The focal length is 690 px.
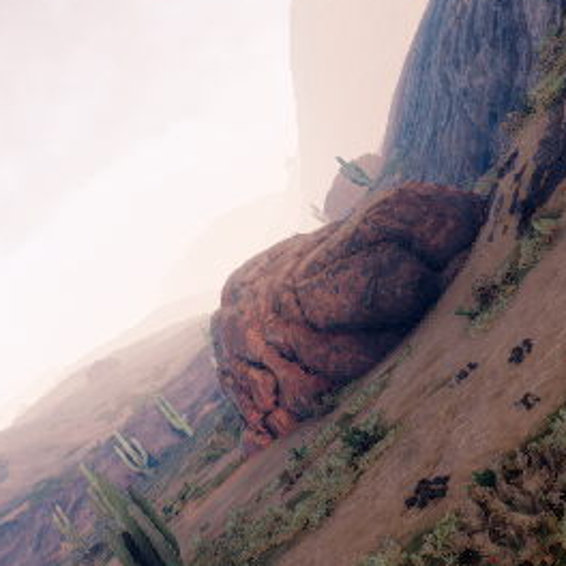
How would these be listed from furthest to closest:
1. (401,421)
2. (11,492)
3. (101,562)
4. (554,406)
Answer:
(11,492) → (101,562) → (401,421) → (554,406)

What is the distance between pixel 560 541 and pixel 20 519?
59702 millimetres

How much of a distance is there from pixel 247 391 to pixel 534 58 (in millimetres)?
18128

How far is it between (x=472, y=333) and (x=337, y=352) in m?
7.05

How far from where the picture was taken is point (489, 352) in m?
14.1

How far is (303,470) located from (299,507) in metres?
3.09

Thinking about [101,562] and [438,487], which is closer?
[438,487]

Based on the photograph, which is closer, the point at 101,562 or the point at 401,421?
the point at 401,421

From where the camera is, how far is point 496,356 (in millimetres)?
13506

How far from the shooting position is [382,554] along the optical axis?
33.5 ft

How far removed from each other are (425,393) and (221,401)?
164ft

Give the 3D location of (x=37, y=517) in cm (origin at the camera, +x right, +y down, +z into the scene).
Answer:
(-2040, 1867, 5870)

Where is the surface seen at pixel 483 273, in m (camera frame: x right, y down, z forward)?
(4.75, -0.50, 19.02)

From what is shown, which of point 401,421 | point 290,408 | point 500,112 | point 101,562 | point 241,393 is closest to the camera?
point 401,421

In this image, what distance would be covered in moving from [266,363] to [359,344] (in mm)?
3387

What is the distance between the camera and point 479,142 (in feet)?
139

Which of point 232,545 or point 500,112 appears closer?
point 232,545

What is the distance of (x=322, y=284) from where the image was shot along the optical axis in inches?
876

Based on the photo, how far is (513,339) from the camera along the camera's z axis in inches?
535

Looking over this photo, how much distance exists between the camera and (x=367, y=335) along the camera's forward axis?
2229cm

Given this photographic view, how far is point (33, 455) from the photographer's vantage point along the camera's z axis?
73.2 meters

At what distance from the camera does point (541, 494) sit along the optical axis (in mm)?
7745

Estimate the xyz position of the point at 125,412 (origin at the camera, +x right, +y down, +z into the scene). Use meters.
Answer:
(-16.65, 12.82, 73.55)
